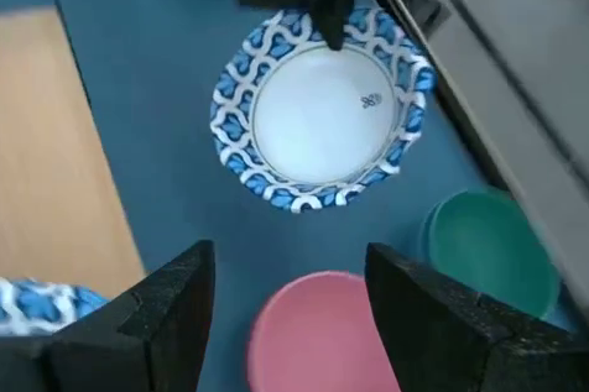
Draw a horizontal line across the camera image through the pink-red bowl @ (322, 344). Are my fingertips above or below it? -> Above.
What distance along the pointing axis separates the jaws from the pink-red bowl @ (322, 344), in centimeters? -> 21.1 cm.
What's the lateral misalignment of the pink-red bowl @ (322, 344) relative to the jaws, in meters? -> 0.051 m to the right.
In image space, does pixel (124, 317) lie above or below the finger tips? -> Below.
